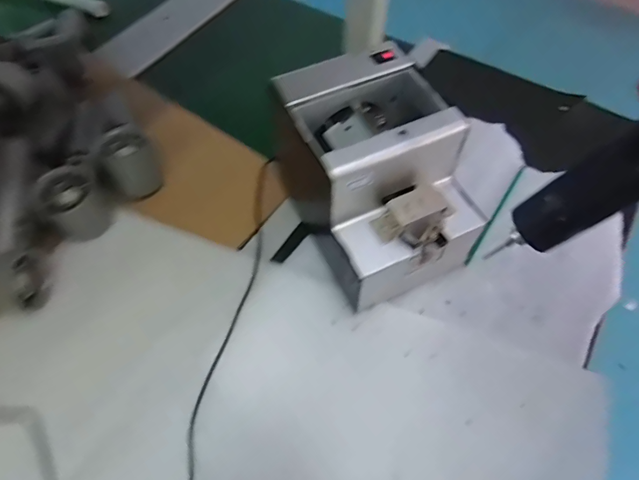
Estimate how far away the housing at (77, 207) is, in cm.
43.3
